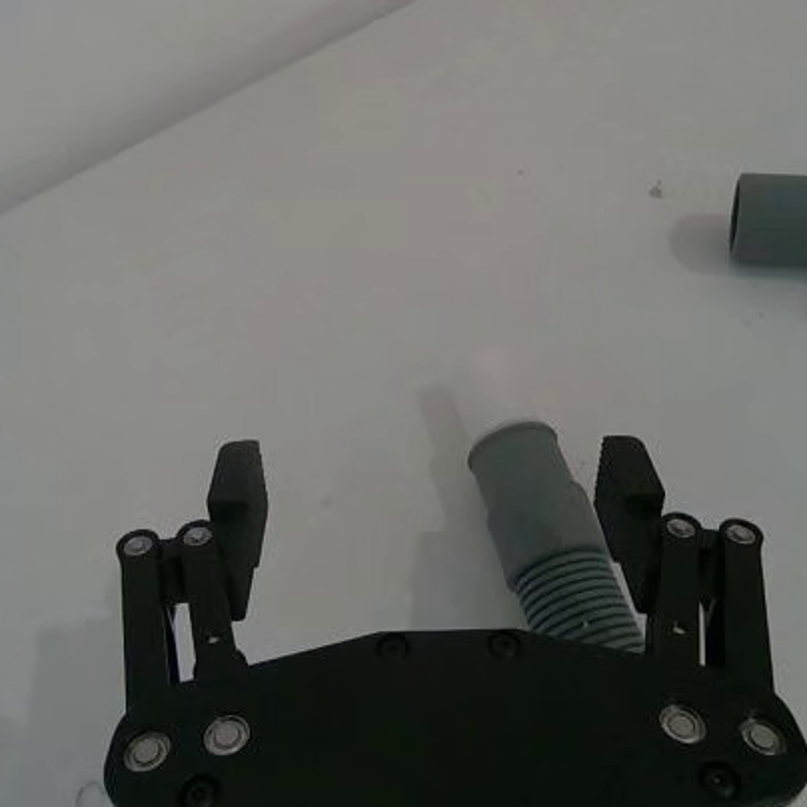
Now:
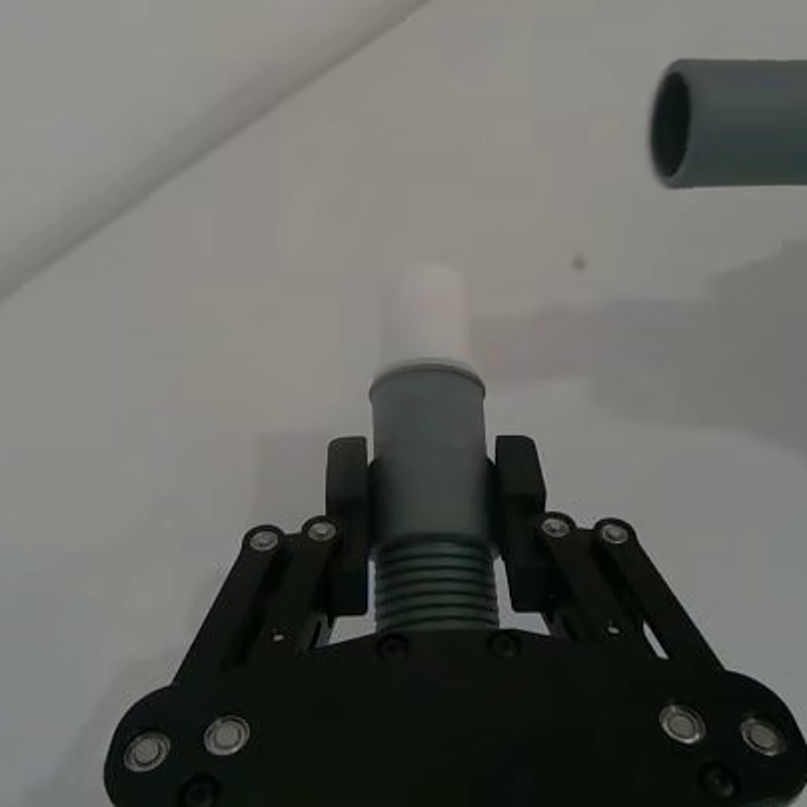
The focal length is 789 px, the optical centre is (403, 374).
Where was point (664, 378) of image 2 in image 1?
[732, 306]
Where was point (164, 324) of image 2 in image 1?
[255, 201]
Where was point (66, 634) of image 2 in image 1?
[131, 460]
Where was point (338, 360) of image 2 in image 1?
[416, 253]
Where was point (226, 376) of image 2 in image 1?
[308, 254]
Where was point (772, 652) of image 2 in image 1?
[800, 561]
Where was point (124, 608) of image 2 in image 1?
[187, 445]
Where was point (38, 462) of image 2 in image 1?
[123, 308]
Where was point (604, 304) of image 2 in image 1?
[683, 232]
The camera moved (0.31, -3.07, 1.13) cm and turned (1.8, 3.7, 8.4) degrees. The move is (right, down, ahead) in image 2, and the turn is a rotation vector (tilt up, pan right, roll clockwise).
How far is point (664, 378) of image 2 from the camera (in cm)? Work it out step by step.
In image 1: (732, 306)
Lens distortion: small
Without the rotation = (732, 306) rotated by (-1.8, -3.7, -8.4) degrees = (662, 290)
Shift in y = 290 - 378 = -88 px
Pixels from centre = 290 - 374 = -84 px
Depth = (focal length * move down - pixels from centre * move ahead) / shift = (789 * (-3.07) - (-84) * 1.13) / (-88) = (-2422.23 - (-94.92)) / (-88) = -2327.31 / (-88) = 26.4 cm
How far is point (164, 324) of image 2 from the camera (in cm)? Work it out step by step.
In image 1: (255, 201)
Lens distortion: small
Without the rotation = (255, 201) rotated by (-1.8, -3.7, -8.4) degrees = (181, 252)
Shift in y = 252 - 324 = -72 px
Pixels from centre = 252 - 374 = -122 px
Depth = (focal length * move down - pixels from centre * move ahead) / shift = (789 * (-3.07) - (-122) * 1.13) / (-72) = (-2422.23 - (-137.86)) / (-72) = -2284.37 / (-72) = 31.7 cm
